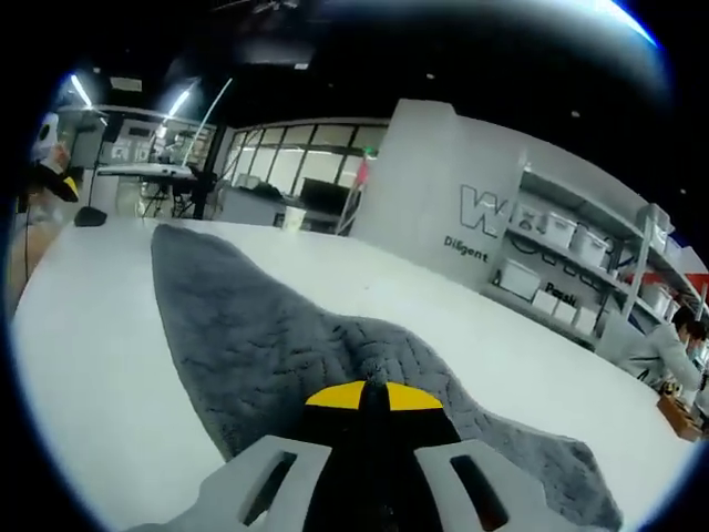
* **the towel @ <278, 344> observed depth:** 0.19 m
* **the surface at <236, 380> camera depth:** 0.14 m
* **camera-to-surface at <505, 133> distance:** 2.01 m
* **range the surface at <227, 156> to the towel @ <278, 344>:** 6.76 m
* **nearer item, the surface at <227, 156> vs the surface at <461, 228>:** the surface at <461, 228>
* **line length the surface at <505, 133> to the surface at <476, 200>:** 0.96 m
